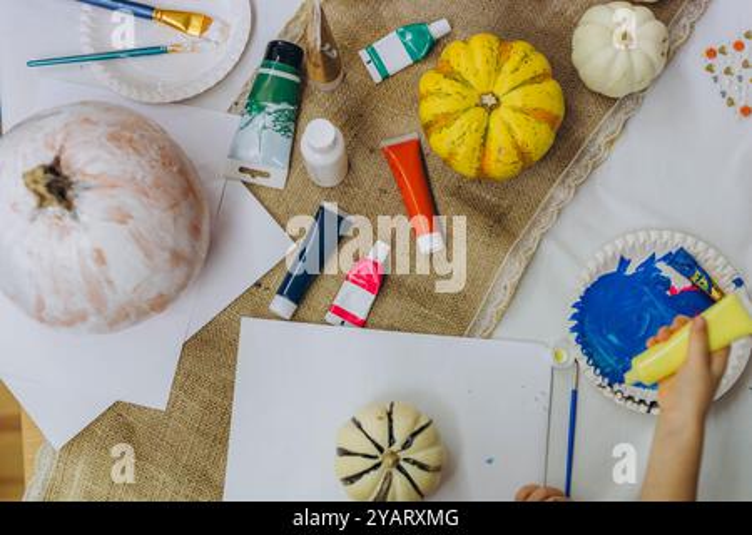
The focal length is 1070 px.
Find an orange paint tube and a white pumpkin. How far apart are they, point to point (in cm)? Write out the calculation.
Orange paint tube: pixel (415, 189), depth ≈ 103.6 cm
White pumpkin: pixel (390, 455), depth ≈ 93.7 cm
Offset across the image ≈ 24.1 cm
Depth offset = 103.6 - 93.7 = 9.9 cm
Distance = sqrt(offset across the image^2 + depth offset^2) = sqrt(24.1^2 + 9.9^2) = 26.1 cm
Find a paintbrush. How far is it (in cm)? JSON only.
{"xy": [114, 56], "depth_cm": 103.8}
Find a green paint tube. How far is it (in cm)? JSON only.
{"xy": [269, 119], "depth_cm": 103.2}
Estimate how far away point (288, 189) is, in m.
1.05
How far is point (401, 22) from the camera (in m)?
1.06
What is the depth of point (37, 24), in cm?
105.3
